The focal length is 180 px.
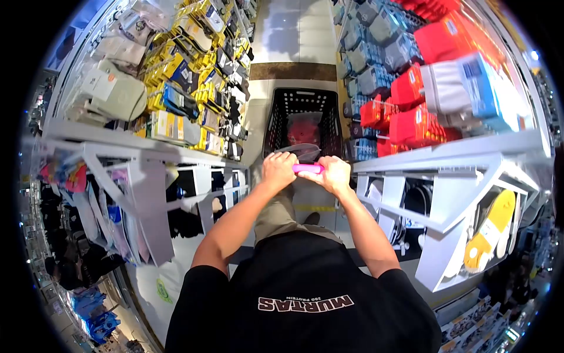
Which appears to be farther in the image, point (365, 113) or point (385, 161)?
point (365, 113)

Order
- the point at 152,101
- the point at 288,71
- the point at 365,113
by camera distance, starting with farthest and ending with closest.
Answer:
the point at 288,71 → the point at 365,113 → the point at 152,101

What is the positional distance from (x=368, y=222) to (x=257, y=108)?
4.726 feet

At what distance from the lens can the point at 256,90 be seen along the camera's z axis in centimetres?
150.7

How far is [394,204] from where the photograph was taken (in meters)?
0.559

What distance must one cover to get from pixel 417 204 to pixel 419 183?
13.6 centimetres

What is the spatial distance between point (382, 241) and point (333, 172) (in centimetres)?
22.0

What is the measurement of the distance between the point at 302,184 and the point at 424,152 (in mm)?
1204

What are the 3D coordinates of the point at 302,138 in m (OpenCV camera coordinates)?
(0.068, -0.368, 1.294)

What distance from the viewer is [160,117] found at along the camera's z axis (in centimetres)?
40.5

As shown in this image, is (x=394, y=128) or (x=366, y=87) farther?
(x=366, y=87)

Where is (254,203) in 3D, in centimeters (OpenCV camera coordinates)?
(-9.7, 3.6, 43.7)

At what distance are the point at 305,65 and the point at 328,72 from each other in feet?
0.786

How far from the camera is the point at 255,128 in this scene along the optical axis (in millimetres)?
1501

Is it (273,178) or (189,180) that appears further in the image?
(189,180)

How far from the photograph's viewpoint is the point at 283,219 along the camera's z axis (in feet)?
2.287

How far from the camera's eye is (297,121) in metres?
1.281

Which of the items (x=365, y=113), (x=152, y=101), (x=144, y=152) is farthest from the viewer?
(x=365, y=113)

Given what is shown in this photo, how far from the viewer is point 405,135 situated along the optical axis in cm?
50.8

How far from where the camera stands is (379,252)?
385mm

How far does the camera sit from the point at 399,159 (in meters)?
0.508

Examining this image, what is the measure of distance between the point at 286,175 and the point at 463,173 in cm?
43.3

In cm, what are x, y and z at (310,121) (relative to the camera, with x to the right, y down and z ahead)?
(12.6, -49.1, 126.5)
